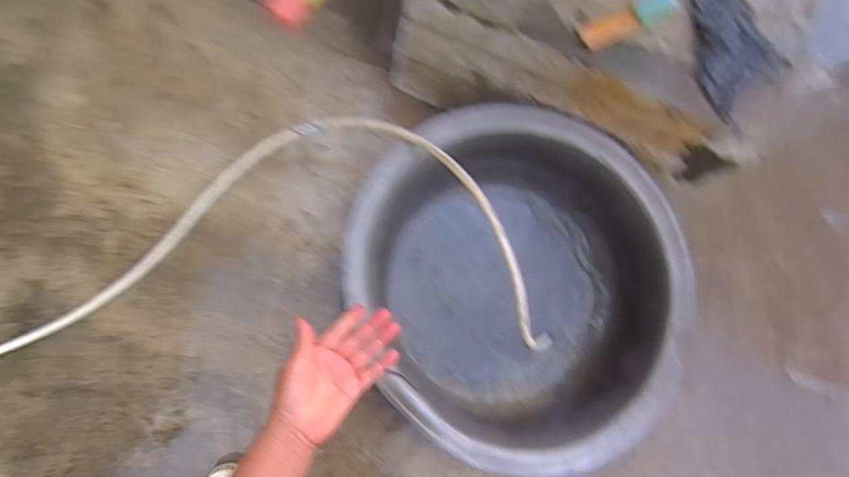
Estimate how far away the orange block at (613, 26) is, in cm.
85.4
